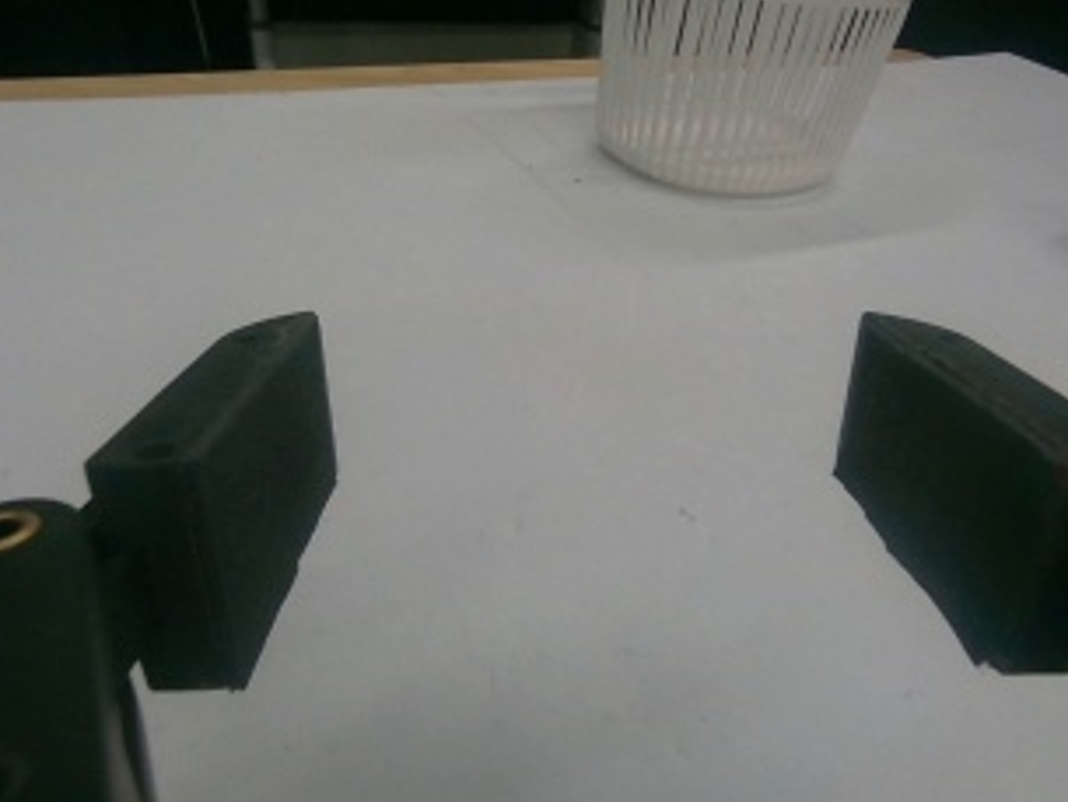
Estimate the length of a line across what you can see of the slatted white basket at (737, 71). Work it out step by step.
Physical size ≈ 12.1 cm
Edges: (600, 94), (870, 94)
Size in the image = 870 - 600 = 270 px
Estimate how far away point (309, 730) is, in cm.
13.9
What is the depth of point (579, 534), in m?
0.18
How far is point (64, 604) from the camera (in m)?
0.06
